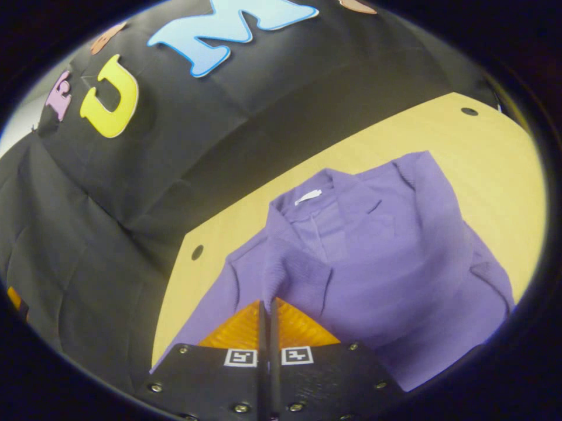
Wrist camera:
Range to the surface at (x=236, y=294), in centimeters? 27.0
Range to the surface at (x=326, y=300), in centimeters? 18.2
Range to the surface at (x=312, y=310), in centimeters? 16.8
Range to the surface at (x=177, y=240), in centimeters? 67.4
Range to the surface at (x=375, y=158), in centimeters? 33.9
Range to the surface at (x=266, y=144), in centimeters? 44.6
